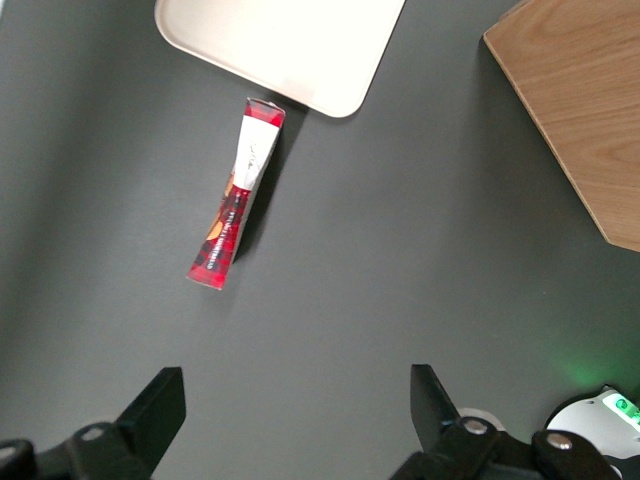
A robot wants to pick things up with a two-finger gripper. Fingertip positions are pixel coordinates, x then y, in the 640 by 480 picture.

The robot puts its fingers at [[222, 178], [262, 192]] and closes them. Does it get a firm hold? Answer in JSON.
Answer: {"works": true}

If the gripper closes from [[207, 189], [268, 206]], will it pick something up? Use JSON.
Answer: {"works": true}

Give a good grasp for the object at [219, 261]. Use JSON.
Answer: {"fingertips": [[217, 188], [259, 204]]}

